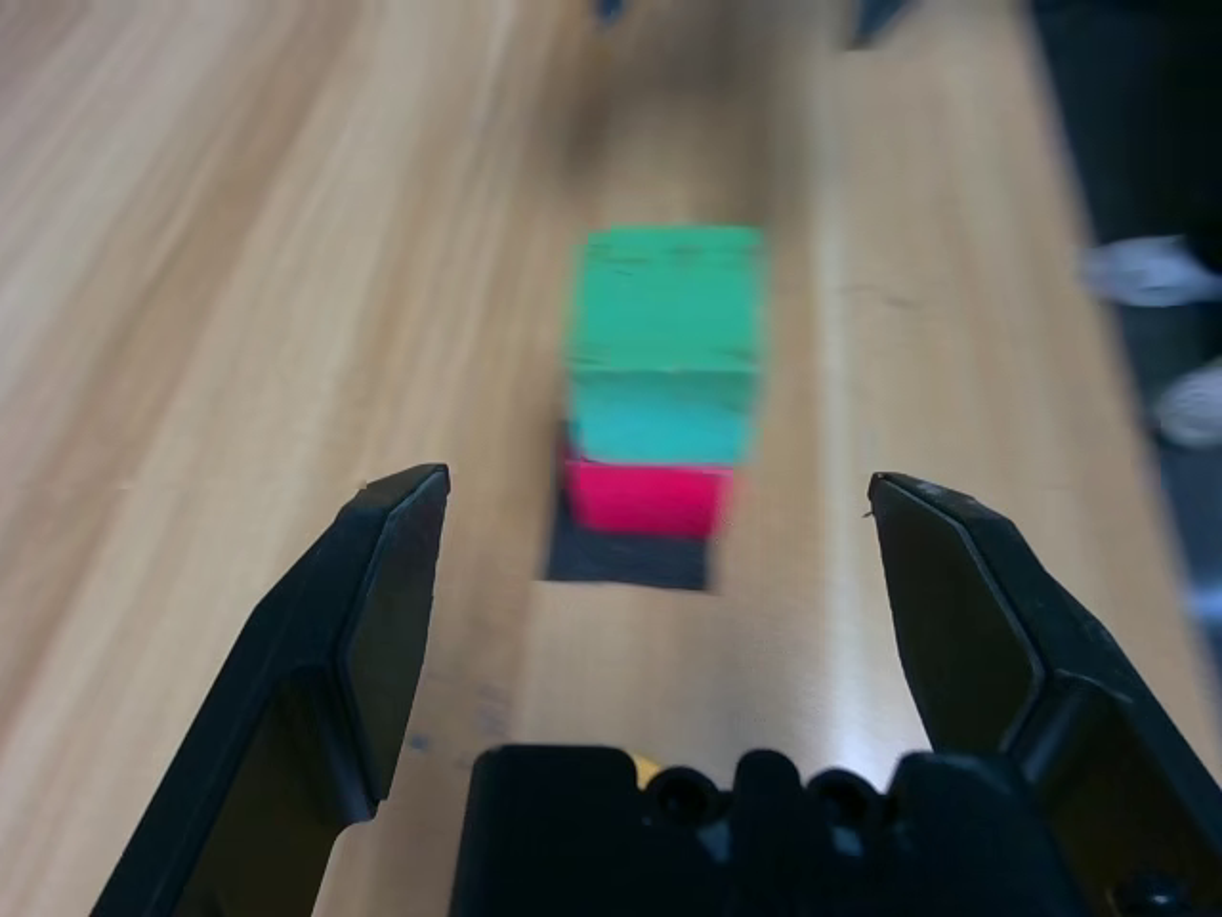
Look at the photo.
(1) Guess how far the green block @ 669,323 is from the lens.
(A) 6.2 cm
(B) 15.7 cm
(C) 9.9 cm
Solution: B
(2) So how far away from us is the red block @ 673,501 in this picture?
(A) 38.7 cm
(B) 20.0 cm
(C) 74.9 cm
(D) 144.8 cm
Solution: B
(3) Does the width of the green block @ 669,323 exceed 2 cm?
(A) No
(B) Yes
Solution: B
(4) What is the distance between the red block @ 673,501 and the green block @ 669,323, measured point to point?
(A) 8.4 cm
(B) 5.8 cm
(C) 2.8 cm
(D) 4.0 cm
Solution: B
